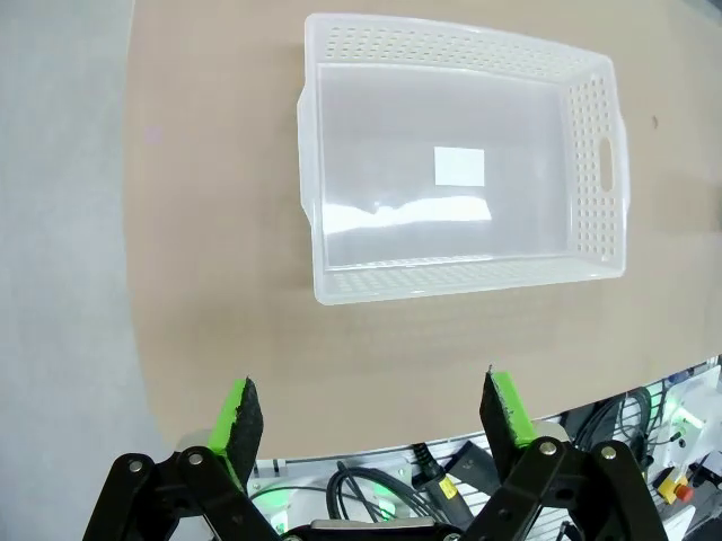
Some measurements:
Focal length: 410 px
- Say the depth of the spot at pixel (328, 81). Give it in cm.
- 33.5 cm
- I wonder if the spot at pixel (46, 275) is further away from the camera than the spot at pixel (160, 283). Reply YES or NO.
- YES
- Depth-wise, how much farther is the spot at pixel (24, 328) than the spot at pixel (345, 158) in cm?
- 37.5 cm
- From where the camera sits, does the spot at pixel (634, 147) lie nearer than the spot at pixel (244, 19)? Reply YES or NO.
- NO
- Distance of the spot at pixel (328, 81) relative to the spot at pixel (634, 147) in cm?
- 36.4 cm
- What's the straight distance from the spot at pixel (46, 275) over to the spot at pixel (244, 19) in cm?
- 77.2 cm
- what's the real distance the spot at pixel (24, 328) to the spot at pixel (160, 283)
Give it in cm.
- 73.4 cm
